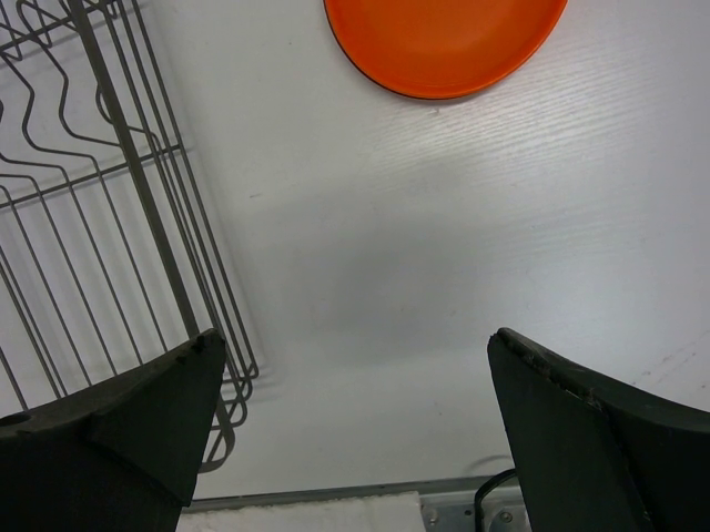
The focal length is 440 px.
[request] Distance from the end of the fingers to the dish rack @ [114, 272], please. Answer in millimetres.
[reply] 312 mm
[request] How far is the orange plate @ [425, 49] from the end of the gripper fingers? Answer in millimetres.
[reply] 216 mm
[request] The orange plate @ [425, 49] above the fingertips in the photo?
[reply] yes
